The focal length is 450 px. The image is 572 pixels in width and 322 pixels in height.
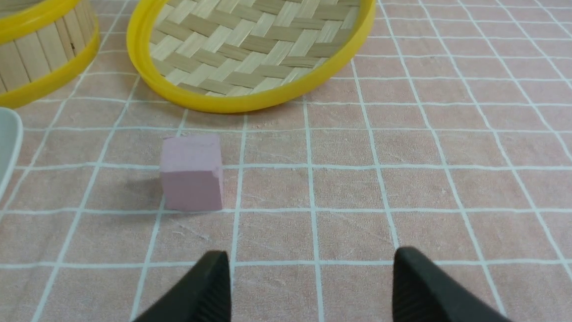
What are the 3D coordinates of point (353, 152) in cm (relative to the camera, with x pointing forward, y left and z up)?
(32.8, -4.9, 0.7)

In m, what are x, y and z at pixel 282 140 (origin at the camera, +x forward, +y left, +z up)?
(0.336, 0.002, 0.015)

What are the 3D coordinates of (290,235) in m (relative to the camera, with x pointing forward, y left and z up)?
(0.271, -0.003, -0.045)

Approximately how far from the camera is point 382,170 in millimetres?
314

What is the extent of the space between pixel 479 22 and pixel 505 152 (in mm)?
220

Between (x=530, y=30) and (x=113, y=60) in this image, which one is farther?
(x=530, y=30)

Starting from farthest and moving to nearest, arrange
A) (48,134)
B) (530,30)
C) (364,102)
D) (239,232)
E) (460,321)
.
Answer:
(530,30) → (364,102) → (48,134) → (239,232) → (460,321)

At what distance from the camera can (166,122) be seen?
1.150ft

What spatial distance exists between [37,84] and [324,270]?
278mm

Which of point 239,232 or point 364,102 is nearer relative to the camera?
point 239,232

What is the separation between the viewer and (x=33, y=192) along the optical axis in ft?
0.966

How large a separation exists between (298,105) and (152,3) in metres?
0.192

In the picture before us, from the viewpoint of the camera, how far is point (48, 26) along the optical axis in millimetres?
358

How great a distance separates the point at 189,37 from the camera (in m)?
0.426

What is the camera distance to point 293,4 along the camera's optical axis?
1.377ft

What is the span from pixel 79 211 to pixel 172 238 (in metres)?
0.065

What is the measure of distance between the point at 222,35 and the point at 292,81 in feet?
0.381

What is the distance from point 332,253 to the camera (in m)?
0.261

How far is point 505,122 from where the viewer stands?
35.6cm

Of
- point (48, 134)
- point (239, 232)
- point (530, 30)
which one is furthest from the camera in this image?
point (530, 30)

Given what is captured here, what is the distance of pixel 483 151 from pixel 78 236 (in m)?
0.280

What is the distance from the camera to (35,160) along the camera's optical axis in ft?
1.041
